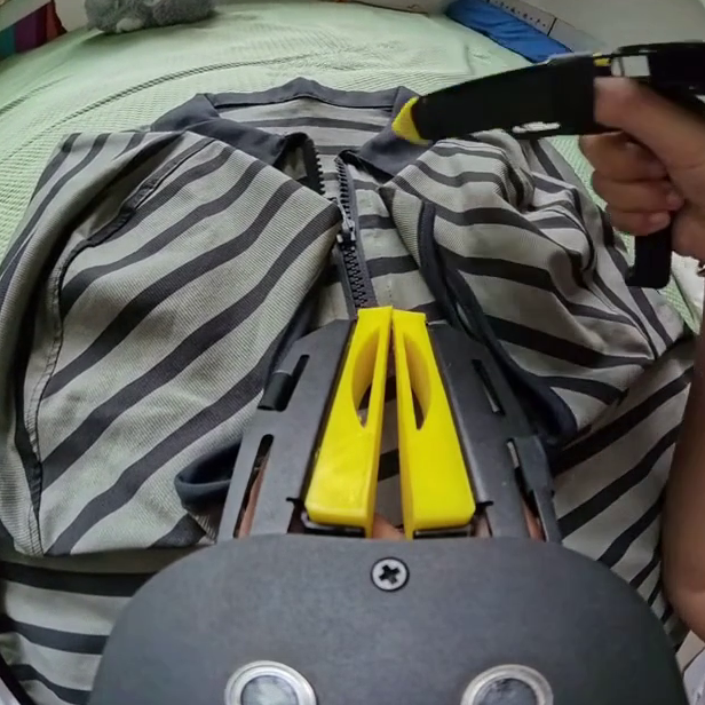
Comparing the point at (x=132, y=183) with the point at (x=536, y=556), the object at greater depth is the point at (x=132, y=183).
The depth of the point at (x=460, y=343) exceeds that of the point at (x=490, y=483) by 37 mm.
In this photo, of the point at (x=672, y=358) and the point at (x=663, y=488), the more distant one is the point at (x=672, y=358).
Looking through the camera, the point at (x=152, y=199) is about 186 mm away.
